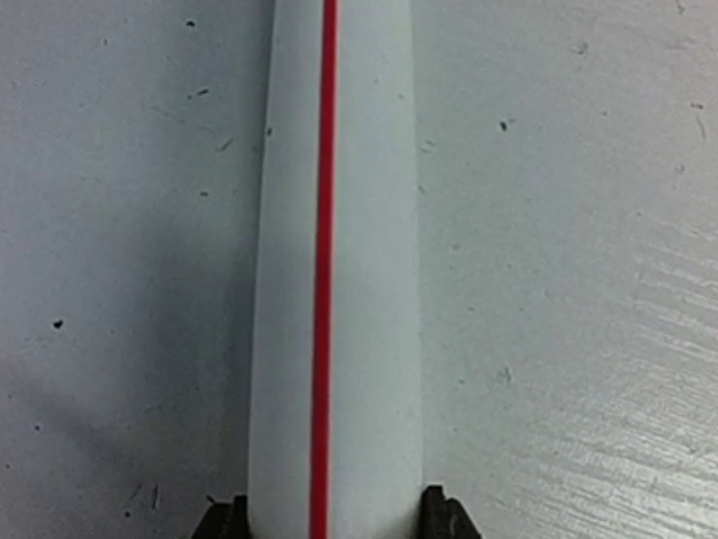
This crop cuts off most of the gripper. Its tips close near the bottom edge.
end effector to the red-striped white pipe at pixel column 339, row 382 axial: 0.4 inches
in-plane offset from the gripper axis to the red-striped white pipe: Left: 0.0 inches, then up: 0.8 inches
